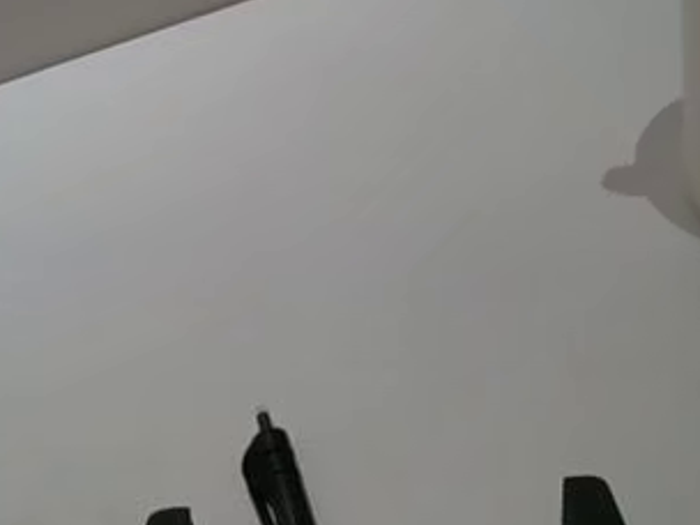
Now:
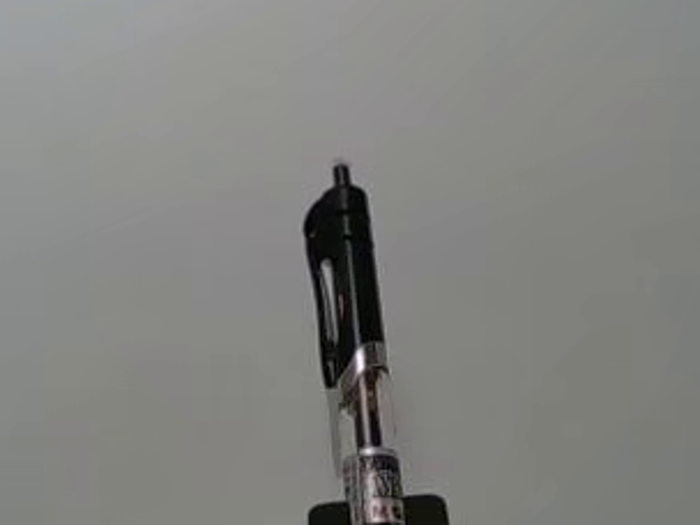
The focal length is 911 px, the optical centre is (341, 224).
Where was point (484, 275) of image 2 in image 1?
[357, 332]
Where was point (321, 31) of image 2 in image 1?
[206, 120]
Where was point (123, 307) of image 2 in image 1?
[38, 400]
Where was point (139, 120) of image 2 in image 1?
[44, 224]
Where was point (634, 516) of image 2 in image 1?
out of view
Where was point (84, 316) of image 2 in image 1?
[3, 413]
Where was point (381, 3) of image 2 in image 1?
[259, 87]
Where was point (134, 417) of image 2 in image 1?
[52, 500]
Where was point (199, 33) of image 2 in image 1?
[95, 134]
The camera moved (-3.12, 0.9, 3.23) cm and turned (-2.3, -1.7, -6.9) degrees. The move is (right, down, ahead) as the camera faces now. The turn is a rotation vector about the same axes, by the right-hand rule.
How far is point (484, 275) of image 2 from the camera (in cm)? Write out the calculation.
In image 1: (357, 332)
Lens distortion: small
Without the rotation = (357, 332) rotated by (2.3, 1.7, 6.9) degrees = (373, 298)
Disparity in x = 373 - 484 = -111 px
Pixels from centre = 373 - 341 = 32 px
Depth = (focal length * move right - pixels from centre * move ahead) / disparity = (911 * (-3.12) - 32 * 3.23) / (-111) = (-2842.32 - 103.36) / (-111) = -2945.68 / (-111) = 26.5 cm
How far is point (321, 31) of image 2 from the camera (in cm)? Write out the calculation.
In image 1: (206, 120)
Lens distortion: small
Without the rotation = (206, 120) rotated by (2.3, 1.7, 6.9) degrees = (248, 69)
Disparity in x = 248 - 321 = -73 px
Pixels from centre = 248 - 341 = -93 px
Depth = (focal length * move right - pixels from centre * move ahead) / disparity = (911 * (-3.12) - (-93) * 3.23) / (-73) = (-2842.32 - (-300.39)) / (-73) = -2541.93 / (-73) = 34.8 cm
